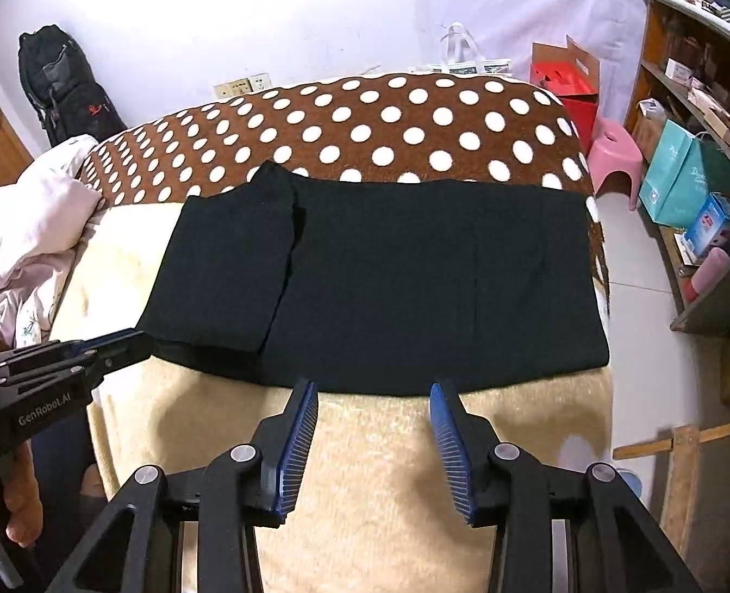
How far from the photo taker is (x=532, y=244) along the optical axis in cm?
25.8

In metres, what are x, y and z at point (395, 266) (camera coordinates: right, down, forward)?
(0.025, -0.026, 0.279)

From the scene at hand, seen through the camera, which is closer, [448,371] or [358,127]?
[448,371]

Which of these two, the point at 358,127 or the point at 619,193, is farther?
the point at 619,193

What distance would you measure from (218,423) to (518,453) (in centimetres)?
25.0

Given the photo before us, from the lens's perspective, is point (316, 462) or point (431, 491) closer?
point (431, 491)

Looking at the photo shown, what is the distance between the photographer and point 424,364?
241 mm

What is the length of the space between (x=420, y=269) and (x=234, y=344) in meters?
0.174

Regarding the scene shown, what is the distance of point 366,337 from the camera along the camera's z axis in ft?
0.847

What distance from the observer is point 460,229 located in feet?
0.921

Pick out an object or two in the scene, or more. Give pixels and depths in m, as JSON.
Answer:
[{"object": "bed", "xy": [390, 484], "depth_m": 0.206}, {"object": "black pants", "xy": [385, 283], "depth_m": 0.275}]

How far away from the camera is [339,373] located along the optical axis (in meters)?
0.250

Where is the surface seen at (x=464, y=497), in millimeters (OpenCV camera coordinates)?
(24, 50, 69)

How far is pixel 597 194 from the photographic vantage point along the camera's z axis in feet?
2.667

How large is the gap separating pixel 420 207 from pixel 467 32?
2.668 ft

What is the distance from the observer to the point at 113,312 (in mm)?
344

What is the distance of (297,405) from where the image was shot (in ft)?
0.329

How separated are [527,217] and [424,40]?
89.0 centimetres
